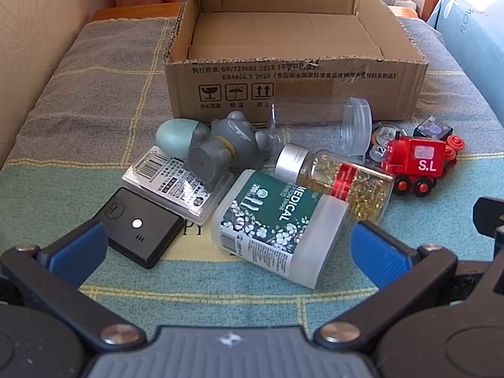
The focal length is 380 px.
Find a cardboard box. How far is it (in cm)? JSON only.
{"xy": [252, 38], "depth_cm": 47.7}
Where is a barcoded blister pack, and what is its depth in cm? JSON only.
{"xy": [160, 177], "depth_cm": 31.9}
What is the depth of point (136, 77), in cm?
44.4
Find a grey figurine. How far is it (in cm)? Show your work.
Pixel: (232, 143)
Opposite edges: (186, 167), (265, 131)
Span in pixels = sqrt((265 - 186)^2 + (167 - 131)^2) = 87 px
Physical span: about 7.3 cm
Distance from the camera = focal length * physical span / span in pixels = 380 * 7.3 / 87 = 31.9 cm
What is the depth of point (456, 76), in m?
0.44
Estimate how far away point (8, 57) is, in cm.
37.4
